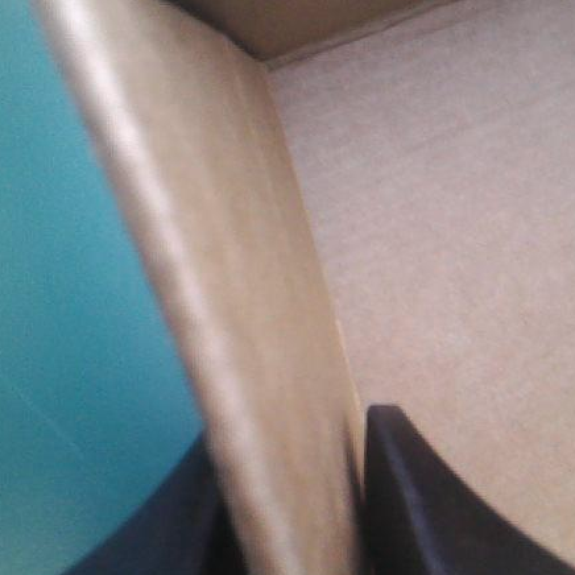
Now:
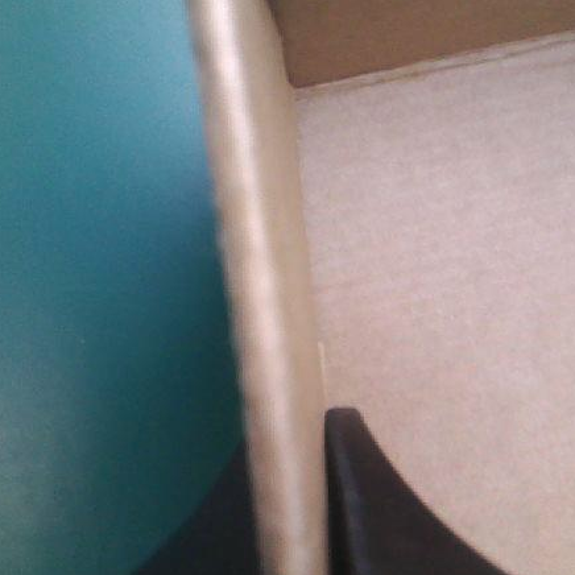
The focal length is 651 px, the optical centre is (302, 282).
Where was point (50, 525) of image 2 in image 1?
[106, 446]
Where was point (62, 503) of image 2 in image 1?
[112, 433]
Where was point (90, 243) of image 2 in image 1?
[121, 296]
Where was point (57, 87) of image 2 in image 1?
[103, 226]
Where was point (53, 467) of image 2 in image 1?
[107, 413]
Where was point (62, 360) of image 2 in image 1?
[109, 356]
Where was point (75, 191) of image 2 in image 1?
[113, 272]
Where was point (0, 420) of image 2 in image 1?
[79, 390]
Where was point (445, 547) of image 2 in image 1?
on the gripper
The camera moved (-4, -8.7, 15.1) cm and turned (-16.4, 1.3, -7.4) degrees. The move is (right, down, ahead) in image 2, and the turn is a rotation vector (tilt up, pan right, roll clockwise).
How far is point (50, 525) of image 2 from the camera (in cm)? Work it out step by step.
In image 1: (106, 446)
Lens distortion: small
Corrected for the turn = (106, 446) rotated by (16.4, -1.3, 7.4) degrees = (87, 230)
Parallax in y = 230 - 525 = -295 px
Pixels from centre = 230 - 282 = -52 px
Depth = (focal length * move down - pixels from centre * move ahead) / parallax = (651 * (-8.7) - (-52) * 15.1) / (-295) = (-5663.7 - (-785.2)) / (-295) = -4878.5 / (-295) = 16.5 cm
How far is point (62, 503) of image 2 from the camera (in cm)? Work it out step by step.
In image 1: (112, 433)
Lens distortion: small
Corrected for the turn = (112, 433) rotated by (16.4, -1.3, 7.4) degrees = (94, 219)
Parallax in y = 219 - 503 = -284 px
Pixels from centre = 219 - 282 = -63 px
Depth = (focal length * move down - pixels from centre * move ahead) / parallax = (651 * (-8.7) - (-63) * 15.1) / (-284) = (-5663.7 - (-951.3)) / (-284) = -4712.4 / (-284) = 16.6 cm
